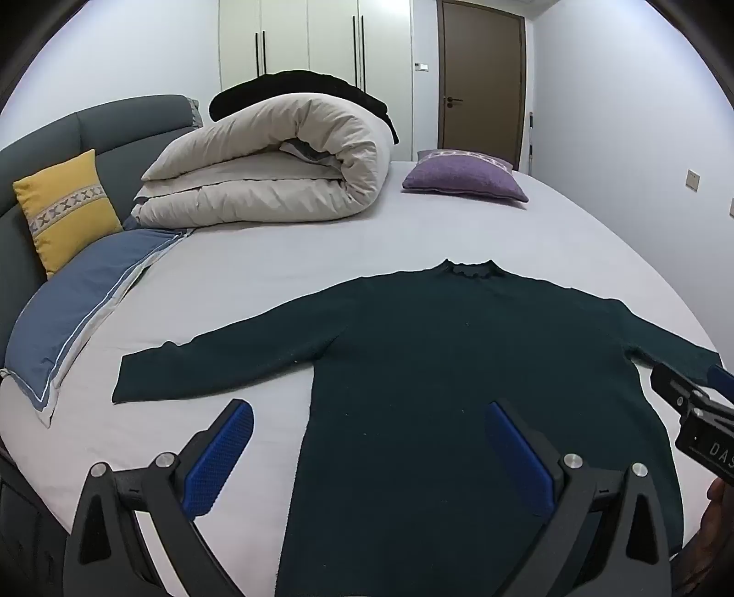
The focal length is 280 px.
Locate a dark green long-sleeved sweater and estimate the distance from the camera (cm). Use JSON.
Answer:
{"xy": [440, 349], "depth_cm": 36.1}

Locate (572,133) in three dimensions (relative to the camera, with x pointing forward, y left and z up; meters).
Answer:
(1.382, -1.608, 1.435)

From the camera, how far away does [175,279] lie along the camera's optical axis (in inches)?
21.60

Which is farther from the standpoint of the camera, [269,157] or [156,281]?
[269,157]

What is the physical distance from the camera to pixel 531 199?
866 millimetres

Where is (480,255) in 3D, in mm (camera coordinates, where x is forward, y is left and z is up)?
(559, -245, 134)

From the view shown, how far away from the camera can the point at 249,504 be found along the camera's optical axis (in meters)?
0.219

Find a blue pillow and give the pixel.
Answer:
(86, 298)

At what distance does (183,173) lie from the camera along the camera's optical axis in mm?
684

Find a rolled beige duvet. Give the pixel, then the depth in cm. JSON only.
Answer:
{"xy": [275, 156], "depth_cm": 67.8}

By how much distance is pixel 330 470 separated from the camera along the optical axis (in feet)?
0.803

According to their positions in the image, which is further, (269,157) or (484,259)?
(269,157)

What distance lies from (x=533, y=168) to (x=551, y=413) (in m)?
2.883

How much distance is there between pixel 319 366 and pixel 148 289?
0.523 metres

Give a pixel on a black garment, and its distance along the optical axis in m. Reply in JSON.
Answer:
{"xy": [293, 89], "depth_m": 0.595}

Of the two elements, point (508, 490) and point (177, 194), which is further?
point (177, 194)

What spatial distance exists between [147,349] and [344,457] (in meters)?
0.372

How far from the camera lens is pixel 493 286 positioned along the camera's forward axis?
1.512 ft

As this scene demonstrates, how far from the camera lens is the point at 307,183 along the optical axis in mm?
669

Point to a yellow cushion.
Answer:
[69,206]

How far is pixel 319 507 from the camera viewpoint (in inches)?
8.49

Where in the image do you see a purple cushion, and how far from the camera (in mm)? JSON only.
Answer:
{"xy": [464, 177], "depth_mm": 801}

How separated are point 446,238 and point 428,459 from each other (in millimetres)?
510
